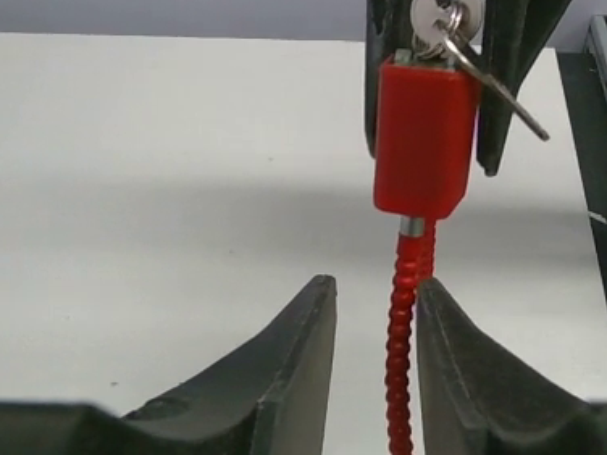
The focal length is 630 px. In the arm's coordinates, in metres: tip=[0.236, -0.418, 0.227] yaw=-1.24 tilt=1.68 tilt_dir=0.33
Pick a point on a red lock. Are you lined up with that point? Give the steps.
Red lock: at (425, 104)
Where the gripper would land, going straight down: (371, 288)
Error right in the picture ≈ 0.011 m
Error up in the picture ≈ 0.005 m
Picture right, in the arm's axes = (cos(yaw), sin(yaw)) = (cos(-1.24), sin(-1.24)) = (0.325, -0.946)
Picture up, in the arm's axes = (-sin(yaw), cos(yaw)) = (0.946, 0.325)
Move = error right × picture right + error up × picture up = 0.011 × (0.325, -0.946) + 0.005 × (0.946, 0.325) = (0.008, -0.009) m
Goal = tip + move = (0.236, -0.418) + (0.008, -0.009) = (0.244, -0.427) m
Distance to move = √(0.008² + (-0.009)²) = 0.012 m
Lined up (within 0.02 m)? 0.012 < 0.02, so yes
